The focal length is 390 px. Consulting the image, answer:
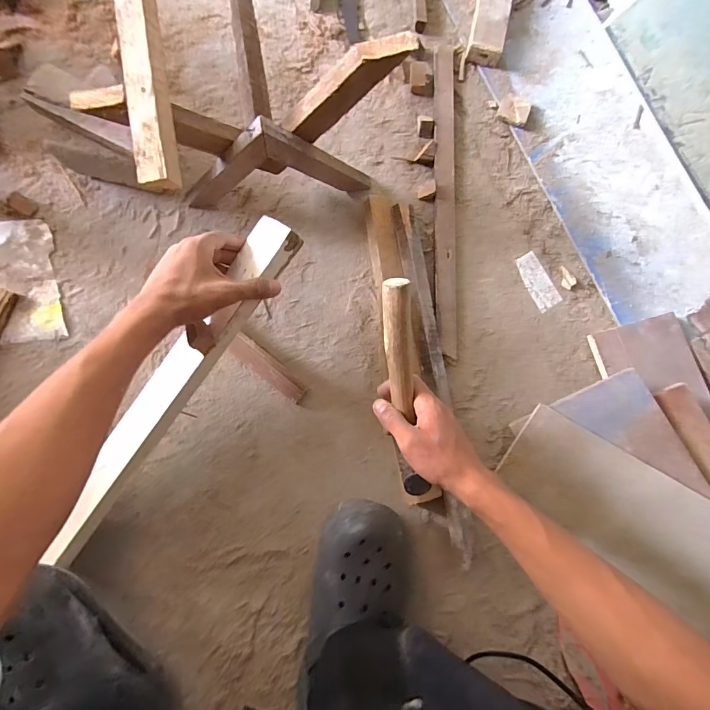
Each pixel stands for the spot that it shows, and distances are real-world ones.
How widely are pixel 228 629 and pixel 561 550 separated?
1.383 ft

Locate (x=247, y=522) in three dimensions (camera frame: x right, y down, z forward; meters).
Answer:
(-0.143, 0.223, 0.514)

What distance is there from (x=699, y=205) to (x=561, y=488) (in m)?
0.498

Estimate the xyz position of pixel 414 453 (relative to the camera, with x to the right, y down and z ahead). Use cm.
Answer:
(5.8, 9.5, 37.2)

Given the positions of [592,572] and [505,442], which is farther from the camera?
[505,442]

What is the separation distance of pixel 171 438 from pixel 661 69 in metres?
0.906

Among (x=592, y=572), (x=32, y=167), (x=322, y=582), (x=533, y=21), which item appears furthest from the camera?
(x=533, y=21)

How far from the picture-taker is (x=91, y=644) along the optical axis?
40.7 centimetres

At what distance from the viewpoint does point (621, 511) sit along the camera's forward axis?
1.618 ft

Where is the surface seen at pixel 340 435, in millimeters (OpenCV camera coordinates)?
(-20, 112, 537)

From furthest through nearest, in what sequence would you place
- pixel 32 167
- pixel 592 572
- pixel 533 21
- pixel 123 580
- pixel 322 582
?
pixel 533 21 > pixel 32 167 > pixel 123 580 > pixel 322 582 > pixel 592 572

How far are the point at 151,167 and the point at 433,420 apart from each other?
0.377 m

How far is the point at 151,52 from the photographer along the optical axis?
1.312 ft

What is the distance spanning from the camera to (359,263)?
56.9cm

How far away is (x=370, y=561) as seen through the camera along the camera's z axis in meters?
0.461

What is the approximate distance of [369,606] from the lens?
45.3cm

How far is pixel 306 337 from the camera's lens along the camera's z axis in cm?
55.1

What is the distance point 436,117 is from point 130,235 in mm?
490

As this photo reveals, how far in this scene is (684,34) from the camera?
56.0cm

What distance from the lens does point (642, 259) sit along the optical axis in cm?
58.8

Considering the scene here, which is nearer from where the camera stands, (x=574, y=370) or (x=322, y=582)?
(x=322, y=582)

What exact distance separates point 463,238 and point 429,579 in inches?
19.08

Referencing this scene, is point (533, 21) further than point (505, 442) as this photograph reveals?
Yes
